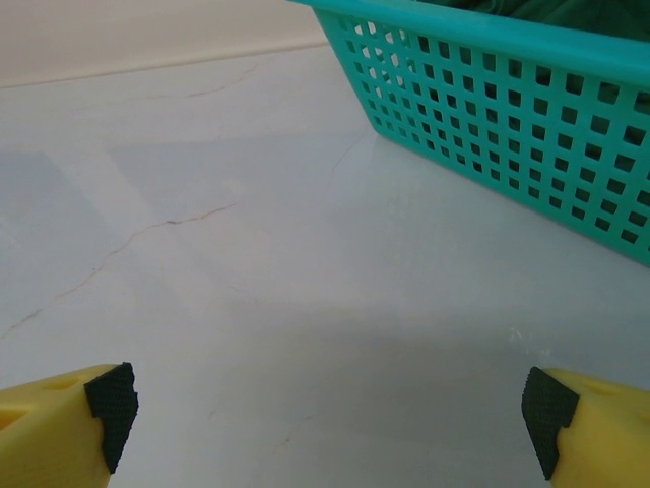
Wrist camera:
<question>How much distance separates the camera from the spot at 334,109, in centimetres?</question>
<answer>roughly 30.9 centimetres</answer>
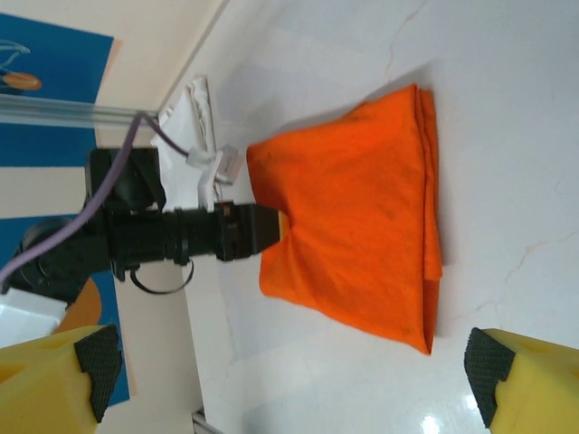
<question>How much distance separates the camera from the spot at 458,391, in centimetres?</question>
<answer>roughly 29.0 centimetres</answer>
